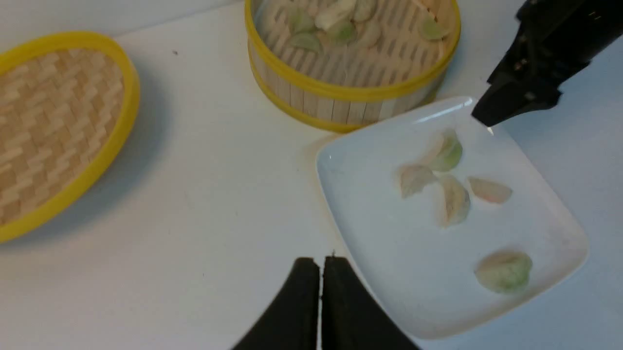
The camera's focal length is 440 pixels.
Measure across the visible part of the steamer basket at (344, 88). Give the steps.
True size ≈ 23.1 cm
Opposite edges: (250, 66), (447, 66)
Apparent size = 447 - 250 = 197 px
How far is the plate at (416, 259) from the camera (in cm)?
47.0
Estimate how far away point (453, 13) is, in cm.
54.1
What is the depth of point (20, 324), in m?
0.40
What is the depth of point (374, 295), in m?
0.42
